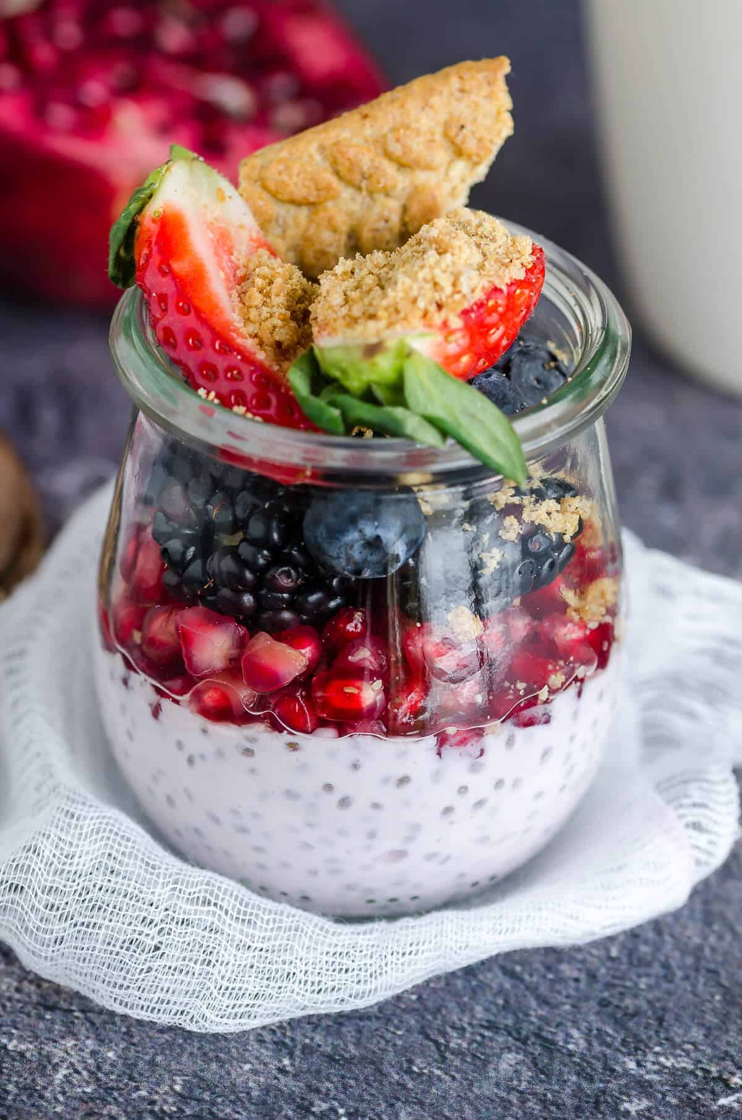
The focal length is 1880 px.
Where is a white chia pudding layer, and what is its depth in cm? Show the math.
Location: (355, 795)
Opposite edges: (131, 786), (575, 804)
Apparent size = sqrt((575 - 131)**2 + (804 - 786)**2) = 444 px
Actual size ~ 6.2 cm
Distance = focal length * actual size / apparent size = 1880 * 6.2 / 444 = 26.3 cm
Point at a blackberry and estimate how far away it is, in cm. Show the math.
Location: (239, 544)
Opposite edges: (154, 470), (324, 620)
Apparent size = sqrt((324 - 154)**2 + (620 - 470)**2) = 227 px
Actual size ~ 2.9 cm
Distance = focal length * actual size / apparent size = 1880 * 2.9 / 227 = 24.0 cm
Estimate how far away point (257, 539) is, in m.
0.237
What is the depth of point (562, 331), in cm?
27.6
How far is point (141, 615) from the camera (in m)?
0.258
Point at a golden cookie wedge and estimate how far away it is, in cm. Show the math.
Location: (379, 167)
Opposite edges: (263, 230), (509, 95)
Apparent size = sqrt((509 - 263)**2 + (230 - 95)**2) = 281 px
Actual size ~ 3.9 cm
Distance = focal length * actual size / apparent size = 1880 * 3.9 / 281 = 26.1 cm
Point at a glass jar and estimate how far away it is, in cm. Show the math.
Location: (370, 659)
Opposite edges: (162, 832), (628, 356)
Apparent size = sqrt((628 - 162)**2 + (832 - 356)**2) = 666 px
Actual size ~ 8.8 cm
Distance = focal length * actual size / apparent size = 1880 * 8.8 / 666 = 24.8 cm
